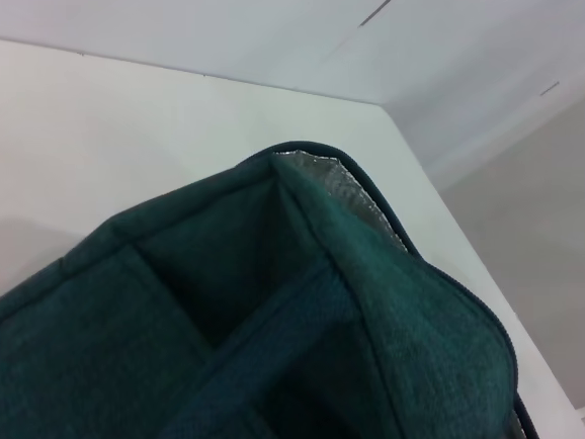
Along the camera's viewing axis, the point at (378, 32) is 59.7 cm out.
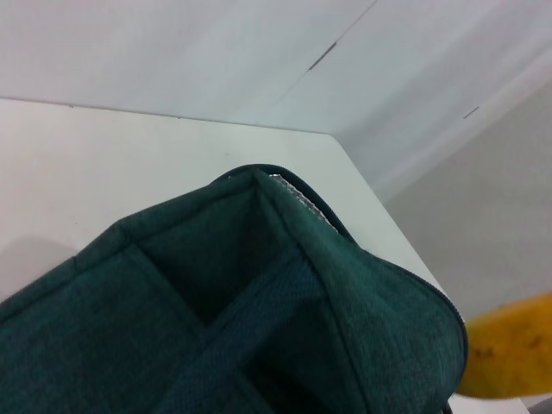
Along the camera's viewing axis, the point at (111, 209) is 39.1 cm out.
